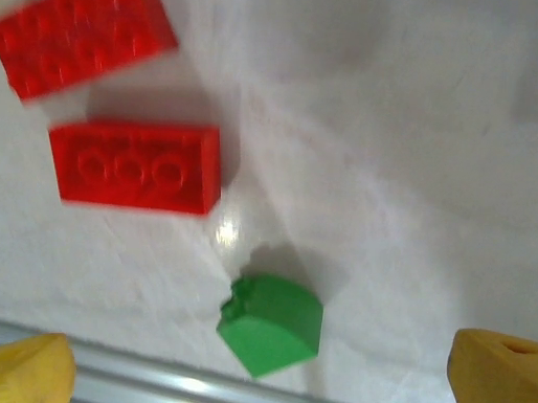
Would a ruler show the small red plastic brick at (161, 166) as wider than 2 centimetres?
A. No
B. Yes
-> B
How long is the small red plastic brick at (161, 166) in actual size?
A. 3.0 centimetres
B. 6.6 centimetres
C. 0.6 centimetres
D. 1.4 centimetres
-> B
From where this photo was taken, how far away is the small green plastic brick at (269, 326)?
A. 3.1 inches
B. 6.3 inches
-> B
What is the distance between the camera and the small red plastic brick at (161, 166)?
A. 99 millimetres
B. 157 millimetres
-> B
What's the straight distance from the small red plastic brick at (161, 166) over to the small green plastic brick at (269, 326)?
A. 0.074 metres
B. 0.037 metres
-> A
